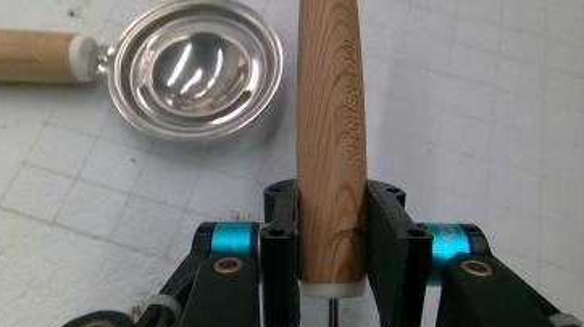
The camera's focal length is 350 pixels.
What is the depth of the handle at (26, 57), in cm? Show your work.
True size ≈ 2.0 cm
Endpoints: (26, 31), (26, 81)
Size in pixels = 81 - 31 = 50 px
Distance = focal length * true size / size in pixels = 350 * 2.0 / 50 = 14.0 cm
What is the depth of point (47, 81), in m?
0.148
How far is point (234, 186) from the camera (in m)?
0.146
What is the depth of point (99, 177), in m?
0.144
